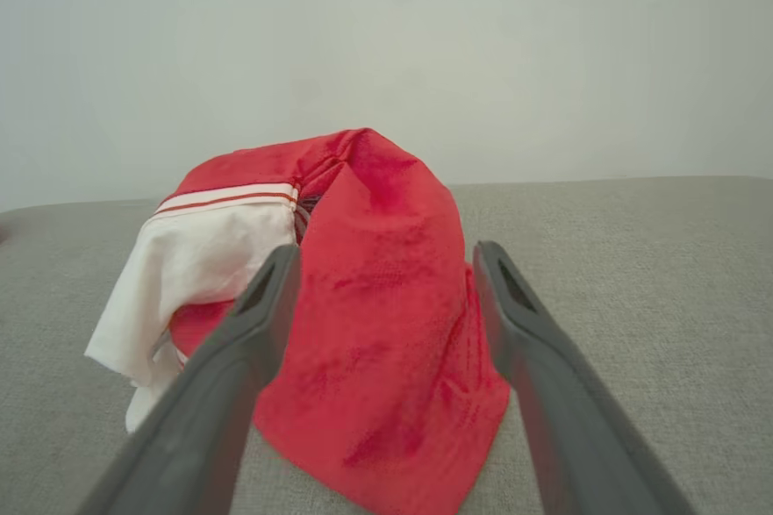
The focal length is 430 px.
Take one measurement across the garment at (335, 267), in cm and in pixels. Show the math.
Real size ≈ 19.6 cm
Endpoints: (272, 445), (382, 137)
Apparent size = √((382 - 272)² + (445 - 137)²) = 327 px
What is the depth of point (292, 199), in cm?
26.6
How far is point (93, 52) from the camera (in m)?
0.63
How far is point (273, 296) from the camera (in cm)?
9.5
